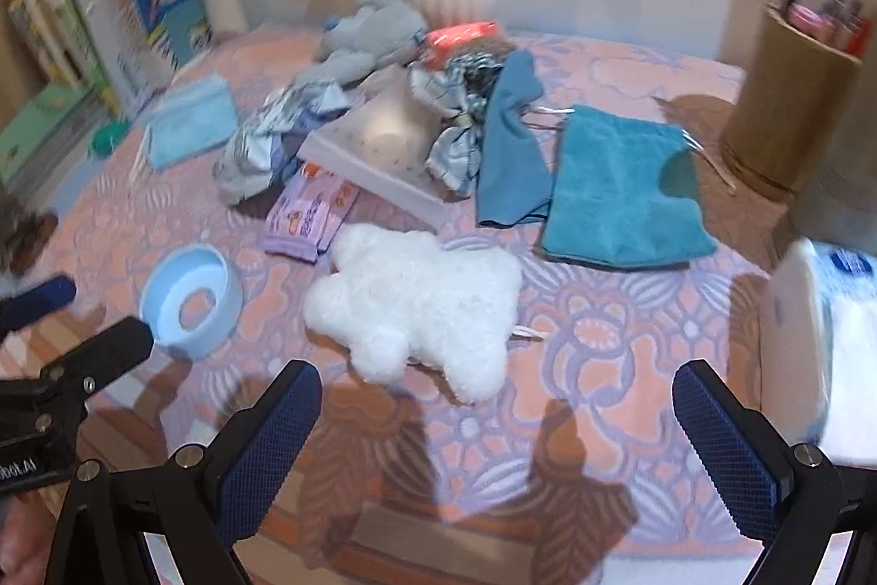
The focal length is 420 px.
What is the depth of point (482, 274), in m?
0.172
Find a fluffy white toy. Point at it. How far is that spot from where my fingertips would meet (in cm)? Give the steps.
Where the fingertips would meet: pixel (496, 358), depth ~ 12.9 cm
Fluffy white toy: pixel (414, 303), depth ~ 15.5 cm
Ahead = object depth - fingertip depth = 15.5 - 12.9 = 2.6 cm
Right of the fingertips ~ -3.0 cm
Down from the fingertips ~ -1.4 cm
Straight-line distance = sqrt(ahead**2 + right**2 + down**2) = sqrt(2.6**2 + (-3.0)**2 + (-1.4)**2) = 4.2 cm
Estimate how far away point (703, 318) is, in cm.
18.8
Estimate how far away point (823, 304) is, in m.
0.130
